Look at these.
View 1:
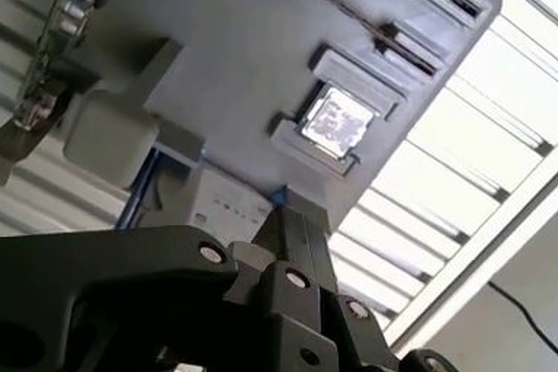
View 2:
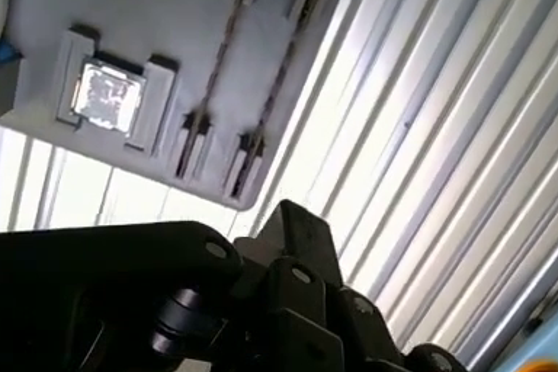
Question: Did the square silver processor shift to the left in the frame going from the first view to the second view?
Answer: Yes

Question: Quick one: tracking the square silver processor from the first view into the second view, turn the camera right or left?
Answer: Left

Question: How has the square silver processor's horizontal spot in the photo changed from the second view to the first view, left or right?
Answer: Right

